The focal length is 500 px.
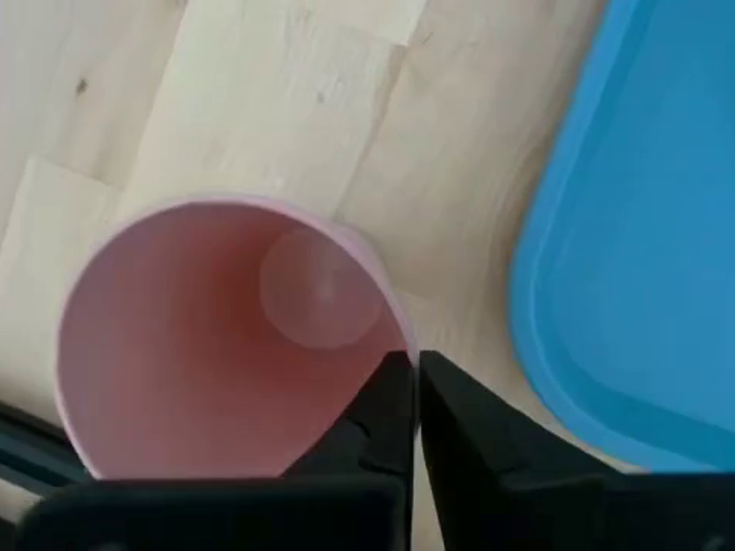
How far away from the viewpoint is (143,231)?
108mm

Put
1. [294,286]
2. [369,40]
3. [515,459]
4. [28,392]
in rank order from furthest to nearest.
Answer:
[28,392]
[369,40]
[294,286]
[515,459]

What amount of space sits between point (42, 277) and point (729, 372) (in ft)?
0.98

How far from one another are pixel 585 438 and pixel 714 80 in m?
0.15

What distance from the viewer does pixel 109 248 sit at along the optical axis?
0.10 metres

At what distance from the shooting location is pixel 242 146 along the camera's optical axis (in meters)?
0.21

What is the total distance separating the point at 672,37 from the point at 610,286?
0.10m

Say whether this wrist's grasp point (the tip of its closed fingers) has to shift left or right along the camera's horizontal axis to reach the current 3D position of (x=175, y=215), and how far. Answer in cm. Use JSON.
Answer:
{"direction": "left", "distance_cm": 5.2}

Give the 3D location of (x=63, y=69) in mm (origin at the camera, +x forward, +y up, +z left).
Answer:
(210, 88, 130)

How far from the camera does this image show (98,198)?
0.704 feet

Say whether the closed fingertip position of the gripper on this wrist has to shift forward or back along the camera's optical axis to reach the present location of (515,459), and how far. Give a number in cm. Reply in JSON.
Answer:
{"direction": "back", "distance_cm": 4.9}

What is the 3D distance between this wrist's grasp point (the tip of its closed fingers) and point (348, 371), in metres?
0.06

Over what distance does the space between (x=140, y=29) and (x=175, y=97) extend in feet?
0.10

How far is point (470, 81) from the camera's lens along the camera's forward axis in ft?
0.66

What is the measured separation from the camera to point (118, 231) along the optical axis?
102 mm

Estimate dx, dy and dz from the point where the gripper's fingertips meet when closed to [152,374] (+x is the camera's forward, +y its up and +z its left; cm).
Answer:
(1.6, -0.5, 6.4)

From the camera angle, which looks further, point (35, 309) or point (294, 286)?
point (35, 309)

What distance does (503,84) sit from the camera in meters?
0.20

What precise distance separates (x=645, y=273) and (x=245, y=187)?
0.558ft

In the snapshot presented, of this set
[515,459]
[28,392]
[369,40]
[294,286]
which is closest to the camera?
[515,459]

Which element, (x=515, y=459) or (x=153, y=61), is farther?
(x=153, y=61)

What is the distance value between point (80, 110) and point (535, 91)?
19.2cm

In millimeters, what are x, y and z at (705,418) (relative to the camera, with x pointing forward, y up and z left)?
(208, -61, -143)

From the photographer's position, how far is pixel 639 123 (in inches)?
7.81

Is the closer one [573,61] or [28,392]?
[573,61]

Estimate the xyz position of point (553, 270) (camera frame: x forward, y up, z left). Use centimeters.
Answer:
(20.5, 0.2, -7.7)

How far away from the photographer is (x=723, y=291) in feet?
0.67
